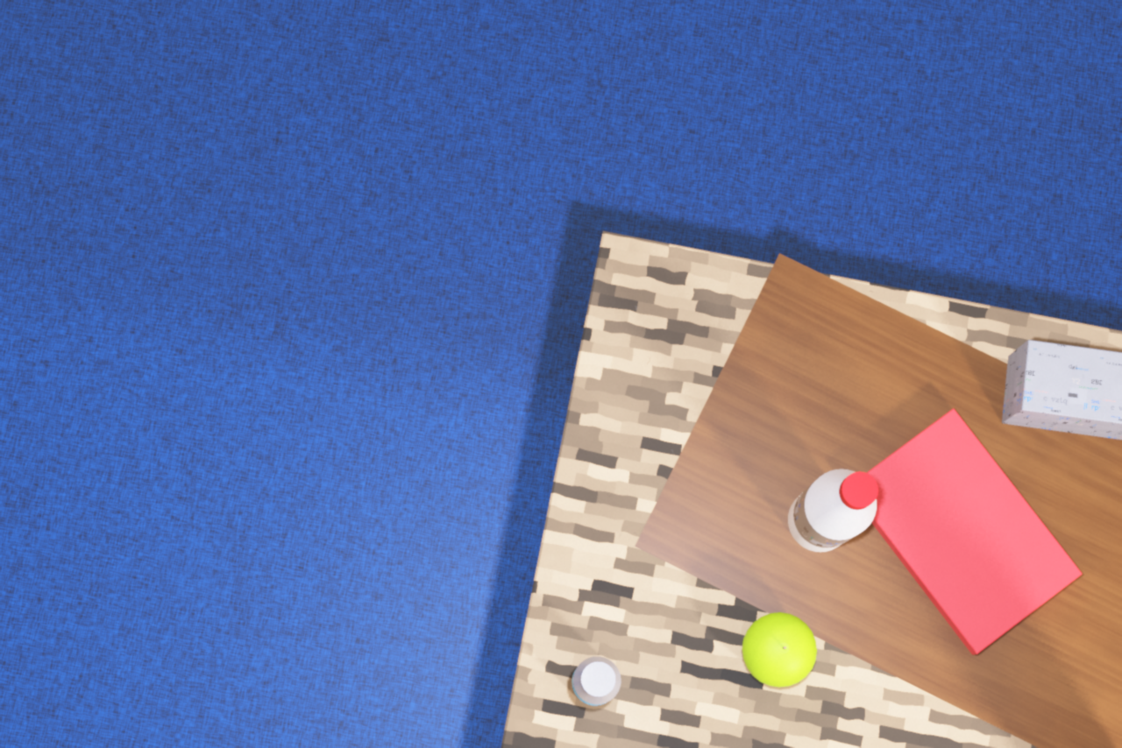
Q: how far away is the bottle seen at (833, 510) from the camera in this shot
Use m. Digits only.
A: 1.7
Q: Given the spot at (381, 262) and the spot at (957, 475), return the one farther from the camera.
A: spot at (381, 262)
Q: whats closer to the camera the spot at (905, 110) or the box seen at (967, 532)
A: box seen at (967, 532)
